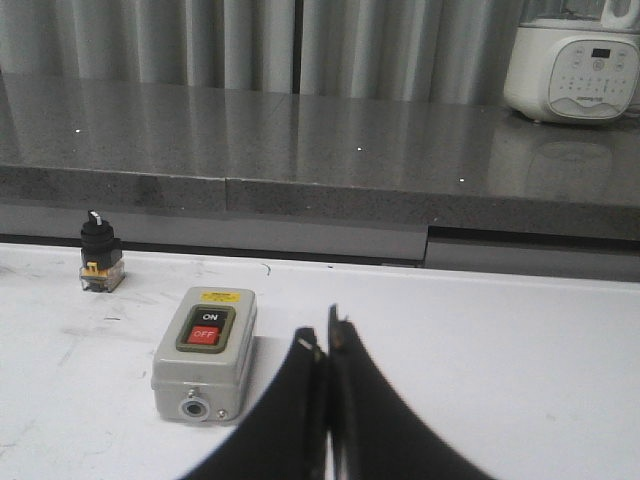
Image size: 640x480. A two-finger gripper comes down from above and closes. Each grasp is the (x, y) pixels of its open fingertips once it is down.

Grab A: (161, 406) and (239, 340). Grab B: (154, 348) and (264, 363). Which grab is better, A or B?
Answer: B

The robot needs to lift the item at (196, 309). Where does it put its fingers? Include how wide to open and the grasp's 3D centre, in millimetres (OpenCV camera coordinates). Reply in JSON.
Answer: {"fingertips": [[148, 352], [270, 355]], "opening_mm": 90, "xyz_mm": [-80, 94, 368]}

